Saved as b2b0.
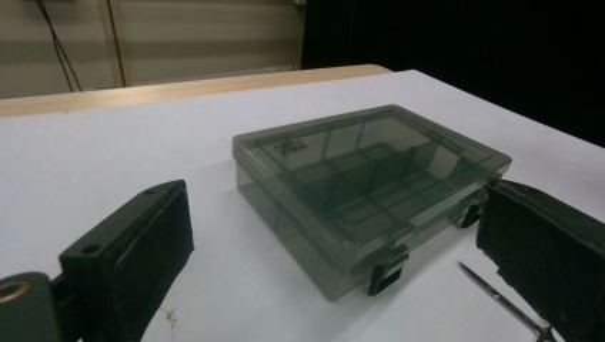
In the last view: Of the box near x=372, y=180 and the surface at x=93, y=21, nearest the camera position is the box near x=372, y=180.
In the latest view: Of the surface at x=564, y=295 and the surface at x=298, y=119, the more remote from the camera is the surface at x=298, y=119.
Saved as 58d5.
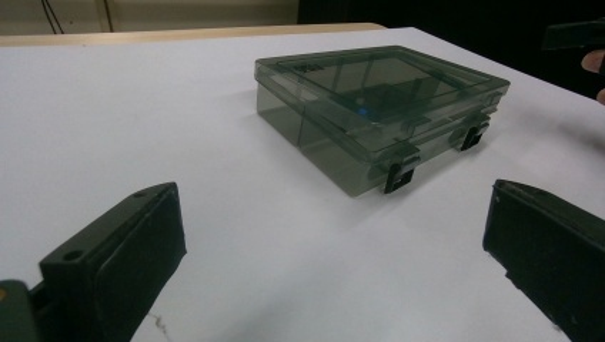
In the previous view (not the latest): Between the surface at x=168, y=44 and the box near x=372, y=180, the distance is 149 cm.
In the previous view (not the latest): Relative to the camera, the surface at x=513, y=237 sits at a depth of 8 cm.
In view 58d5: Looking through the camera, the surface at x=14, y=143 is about 20 cm away.
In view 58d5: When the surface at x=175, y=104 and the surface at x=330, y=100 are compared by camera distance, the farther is the surface at x=175, y=104.
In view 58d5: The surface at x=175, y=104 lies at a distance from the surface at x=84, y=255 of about 24 cm.
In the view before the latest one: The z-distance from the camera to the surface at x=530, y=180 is 35 cm.
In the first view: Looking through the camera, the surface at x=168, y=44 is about 143 cm away.
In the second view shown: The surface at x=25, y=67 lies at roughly 27 cm from the camera.
